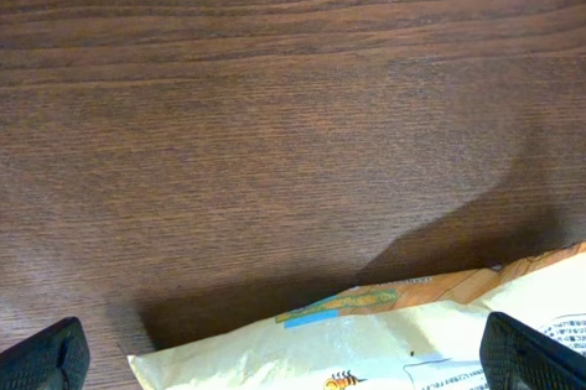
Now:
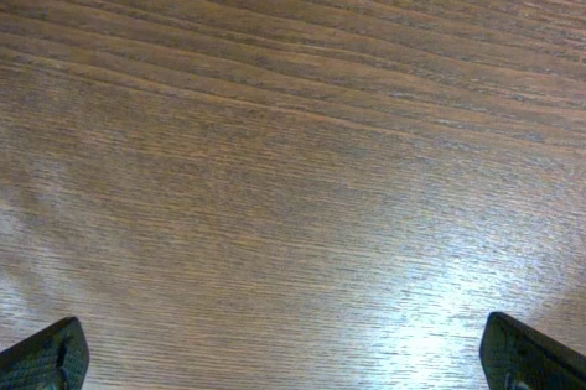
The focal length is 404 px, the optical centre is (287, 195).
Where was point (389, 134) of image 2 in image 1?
[153, 84]
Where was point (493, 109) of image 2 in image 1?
[252, 31]
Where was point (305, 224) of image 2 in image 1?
[106, 199]
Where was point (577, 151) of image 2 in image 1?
[363, 54]
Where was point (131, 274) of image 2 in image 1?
out of view
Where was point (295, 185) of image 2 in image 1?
[79, 161]
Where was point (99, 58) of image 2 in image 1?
out of view
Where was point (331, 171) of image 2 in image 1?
[109, 138]
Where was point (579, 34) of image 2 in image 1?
out of view
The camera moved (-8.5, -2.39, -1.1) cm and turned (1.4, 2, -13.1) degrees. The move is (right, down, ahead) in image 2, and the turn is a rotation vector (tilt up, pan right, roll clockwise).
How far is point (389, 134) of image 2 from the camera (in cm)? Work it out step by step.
Same point in image 1: (153, 84)
Lens distortion: small
Without the rotation = (153, 84) rotated by (-1.4, -2, 13.1) degrees = (166, 64)
Parallax in x = 166 - 389 = -223 px
Pixels from centre = 166 - 287 = -121 px
Depth = (focal length * move right - pixels from centre * move ahead) / parallax = (404 * (-8.5) - (-121) * (-1.1)) / (-223) = (-3434 - 133.1) / (-223) = -3567.1 / (-223) = 16.0 cm
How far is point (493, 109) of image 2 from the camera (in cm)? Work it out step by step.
Same point in image 1: (252, 31)
Lens distortion: small
Without the rotation = (252, 31) rotated by (-1.4, -2, 13.1) degrees = (275, 37)
Parallax in x = 275 - 493 = -218 px
Pixels from centre = 275 - 287 = -12 px
Depth = (focal length * move right - pixels from centre * move ahead) / parallax = (404 * (-8.5) - (-12) * (-1.1)) / (-218) = (-3434 - 13.2) / (-218) = -3447.2 / (-218) = 15.8 cm
